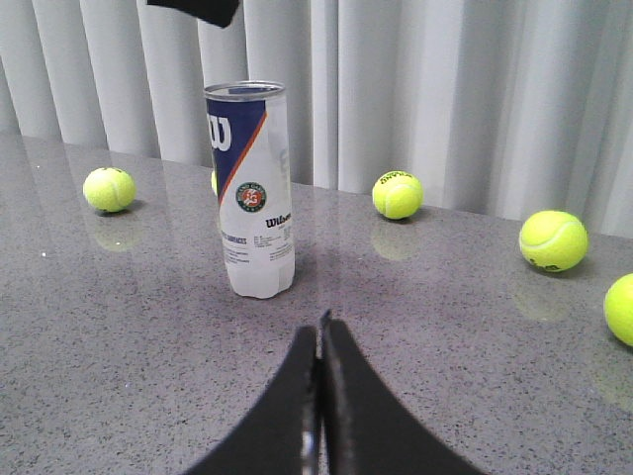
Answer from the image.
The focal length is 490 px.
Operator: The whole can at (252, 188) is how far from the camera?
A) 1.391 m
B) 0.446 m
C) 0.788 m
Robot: B) 0.446 m
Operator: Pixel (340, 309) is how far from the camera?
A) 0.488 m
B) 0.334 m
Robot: A) 0.488 m
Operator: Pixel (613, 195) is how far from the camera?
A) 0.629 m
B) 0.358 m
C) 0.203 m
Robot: A) 0.629 m
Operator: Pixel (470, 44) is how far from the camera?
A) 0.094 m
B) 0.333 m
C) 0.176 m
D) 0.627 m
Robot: D) 0.627 m
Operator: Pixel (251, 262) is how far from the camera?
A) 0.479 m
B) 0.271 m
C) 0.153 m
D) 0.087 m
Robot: A) 0.479 m
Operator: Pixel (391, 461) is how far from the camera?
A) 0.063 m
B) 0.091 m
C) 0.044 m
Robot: A) 0.063 m
